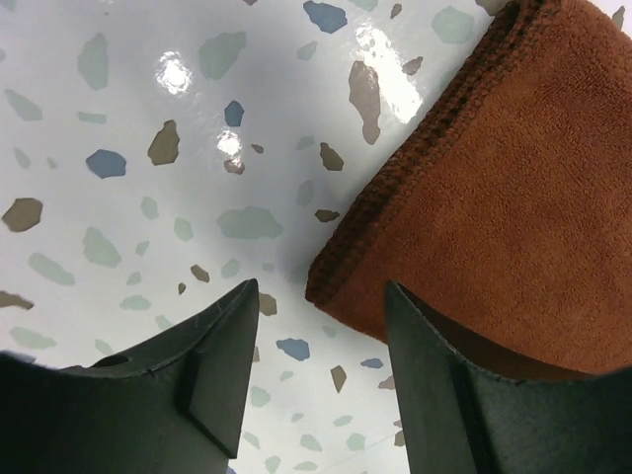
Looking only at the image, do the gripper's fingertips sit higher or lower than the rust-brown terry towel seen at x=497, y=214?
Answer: lower
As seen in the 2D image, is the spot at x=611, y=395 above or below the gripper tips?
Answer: below
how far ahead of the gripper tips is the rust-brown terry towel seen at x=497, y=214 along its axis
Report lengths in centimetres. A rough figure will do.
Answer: 3
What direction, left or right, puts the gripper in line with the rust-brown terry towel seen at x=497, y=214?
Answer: right
